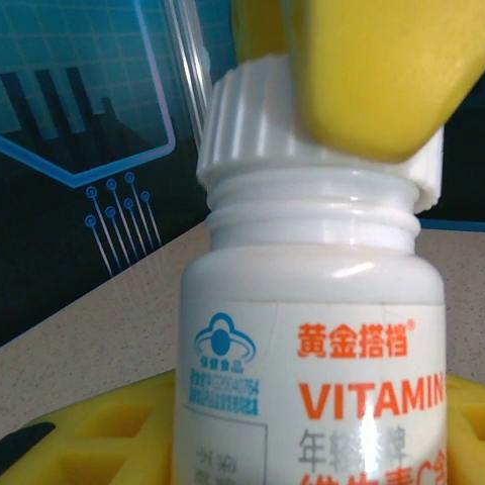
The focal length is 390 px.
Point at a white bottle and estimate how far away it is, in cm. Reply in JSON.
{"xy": [311, 384], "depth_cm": 4.9}
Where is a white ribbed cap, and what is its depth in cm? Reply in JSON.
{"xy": [253, 123], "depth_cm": 5.2}
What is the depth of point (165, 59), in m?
0.685
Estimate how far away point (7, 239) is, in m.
0.492
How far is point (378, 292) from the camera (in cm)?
5.1
